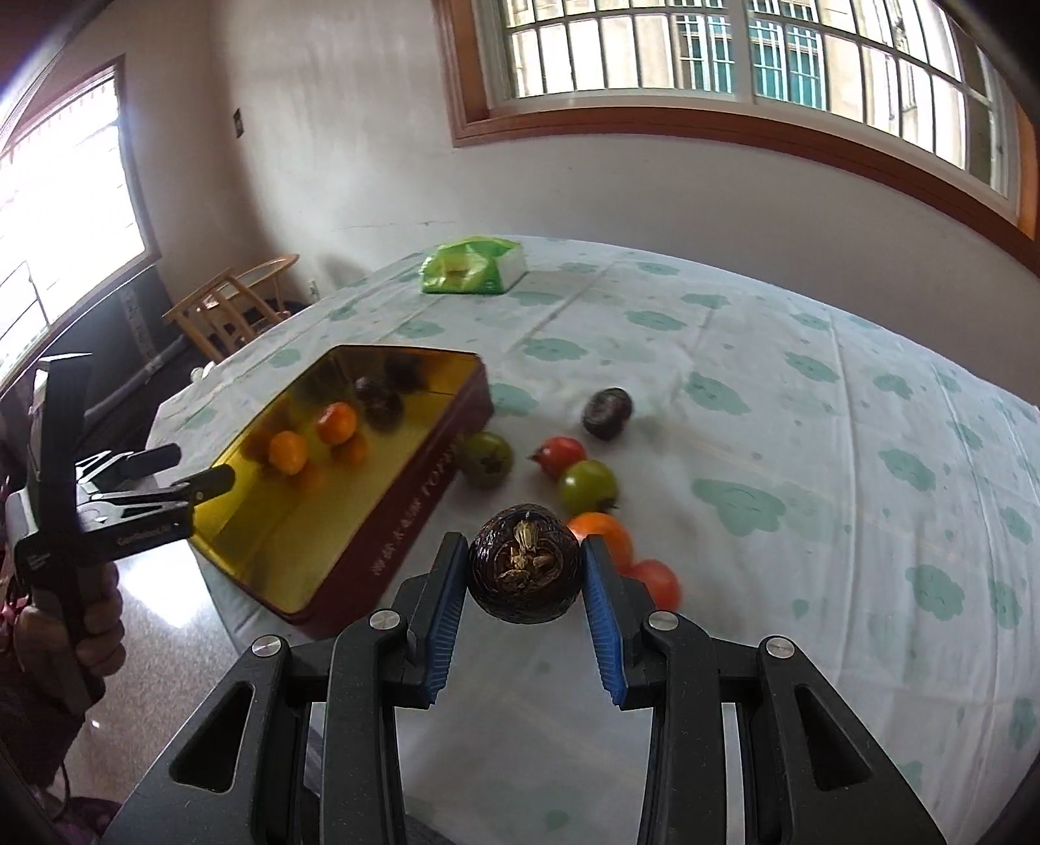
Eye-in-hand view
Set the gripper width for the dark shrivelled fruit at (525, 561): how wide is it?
3.2 centimetres.

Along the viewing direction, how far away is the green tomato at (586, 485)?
23.0 centimetres.

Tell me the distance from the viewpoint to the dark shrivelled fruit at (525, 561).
10.6 centimetres.

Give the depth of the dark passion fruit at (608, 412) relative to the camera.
28.4 centimetres.

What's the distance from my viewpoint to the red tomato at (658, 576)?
18.3 centimetres.

